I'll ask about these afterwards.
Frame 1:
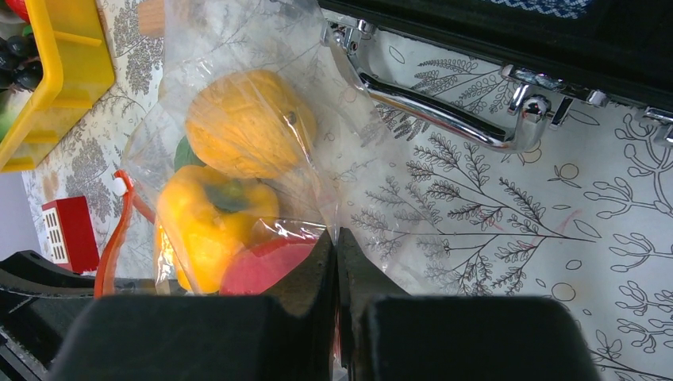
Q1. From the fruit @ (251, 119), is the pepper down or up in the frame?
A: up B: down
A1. B: down

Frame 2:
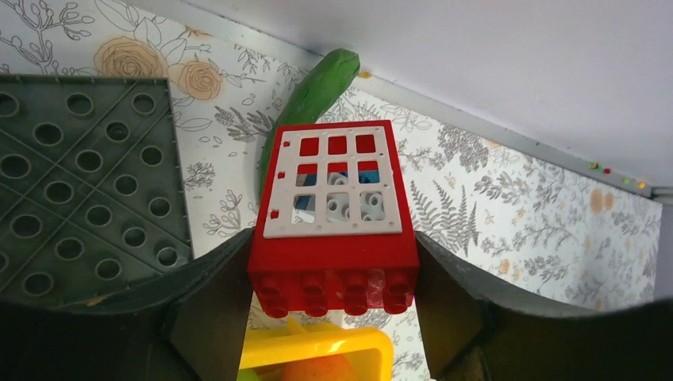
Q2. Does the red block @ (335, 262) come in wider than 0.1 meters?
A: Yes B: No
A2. B: No

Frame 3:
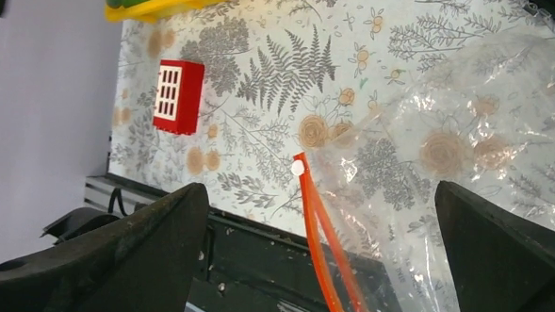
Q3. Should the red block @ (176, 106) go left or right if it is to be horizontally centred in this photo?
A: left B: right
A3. B: right

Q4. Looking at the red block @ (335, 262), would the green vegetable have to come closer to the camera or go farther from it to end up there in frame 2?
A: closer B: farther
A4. A: closer

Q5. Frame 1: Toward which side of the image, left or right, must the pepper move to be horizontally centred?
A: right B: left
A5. A: right

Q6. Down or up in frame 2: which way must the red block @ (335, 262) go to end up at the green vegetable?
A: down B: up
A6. B: up

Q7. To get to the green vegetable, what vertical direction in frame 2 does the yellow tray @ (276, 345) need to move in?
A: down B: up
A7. B: up

